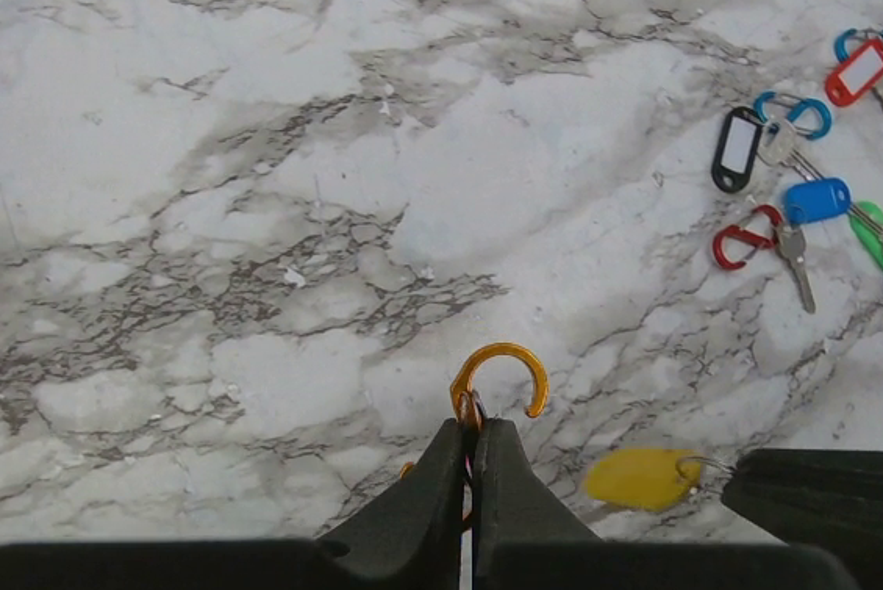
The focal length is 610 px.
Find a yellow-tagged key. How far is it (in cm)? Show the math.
Position in the image: (633, 478)
Opposite edges: (643, 449), (643, 509)
Size in pixels = 509 - 449 = 60 px
Actual size: about 2.8 cm
Distance = focal length * actual size / size in pixels = 610 * 2.8 / 60 = 28.5 cm
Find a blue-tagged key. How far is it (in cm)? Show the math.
Position in the image: (821, 199)
Opposite edges: (813, 182), (821, 220)
Size in pixels = sqrt((821 - 813)^2 + (220 - 182)^2) = 39 px
Actual size: about 2.1 cm
Distance = focal length * actual size / size in pixels = 610 * 2.1 / 39 = 32.8 cm
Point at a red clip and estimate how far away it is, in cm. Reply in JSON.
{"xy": [735, 232], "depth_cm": 31.8}
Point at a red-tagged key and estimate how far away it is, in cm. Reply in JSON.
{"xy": [869, 63], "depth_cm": 35.9}
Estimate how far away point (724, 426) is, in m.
0.310
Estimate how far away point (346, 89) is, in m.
0.265
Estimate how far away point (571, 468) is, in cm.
28.1
